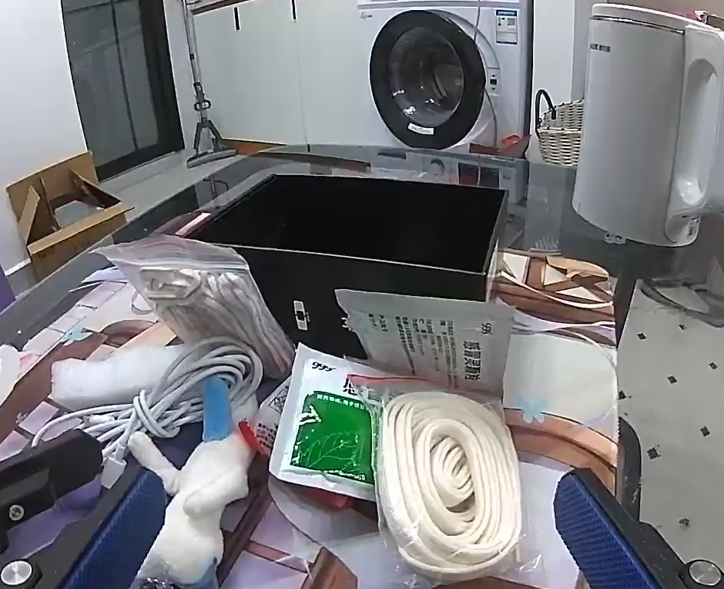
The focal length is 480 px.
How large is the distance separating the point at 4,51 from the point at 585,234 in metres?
1.681

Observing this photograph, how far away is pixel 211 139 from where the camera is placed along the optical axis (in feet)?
7.914

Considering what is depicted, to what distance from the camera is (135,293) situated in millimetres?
365

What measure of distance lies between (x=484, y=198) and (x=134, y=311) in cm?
27.2

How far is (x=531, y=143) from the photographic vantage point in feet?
4.446

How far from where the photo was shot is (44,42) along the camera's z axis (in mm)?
1147

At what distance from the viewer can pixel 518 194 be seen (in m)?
0.507

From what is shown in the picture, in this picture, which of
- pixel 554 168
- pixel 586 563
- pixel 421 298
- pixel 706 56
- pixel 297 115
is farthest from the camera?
pixel 297 115

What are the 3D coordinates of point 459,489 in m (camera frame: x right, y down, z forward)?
(0.038, 0.075, 0.171)

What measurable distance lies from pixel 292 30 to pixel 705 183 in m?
1.907

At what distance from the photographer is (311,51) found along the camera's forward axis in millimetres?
1799

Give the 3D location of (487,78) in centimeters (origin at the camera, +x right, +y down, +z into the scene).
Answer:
(37.0, -65.4, 128.0)

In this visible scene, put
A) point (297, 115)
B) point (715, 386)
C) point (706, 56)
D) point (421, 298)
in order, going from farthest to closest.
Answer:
point (297, 115) > point (715, 386) > point (706, 56) > point (421, 298)

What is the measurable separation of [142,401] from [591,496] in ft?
0.643

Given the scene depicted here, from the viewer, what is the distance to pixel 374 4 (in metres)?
1.421

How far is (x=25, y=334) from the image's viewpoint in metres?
0.326

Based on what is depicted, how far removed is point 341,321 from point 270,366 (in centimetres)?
4.4

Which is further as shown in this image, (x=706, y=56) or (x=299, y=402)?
(x=706, y=56)

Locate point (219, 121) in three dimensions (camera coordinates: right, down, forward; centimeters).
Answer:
(-77.1, -95.7, 238.5)

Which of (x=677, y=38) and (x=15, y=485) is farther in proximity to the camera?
(x=677, y=38)

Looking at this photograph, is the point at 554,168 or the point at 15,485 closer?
the point at 15,485

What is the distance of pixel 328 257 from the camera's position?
0.232 meters

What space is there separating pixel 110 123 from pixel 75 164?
2.959 feet
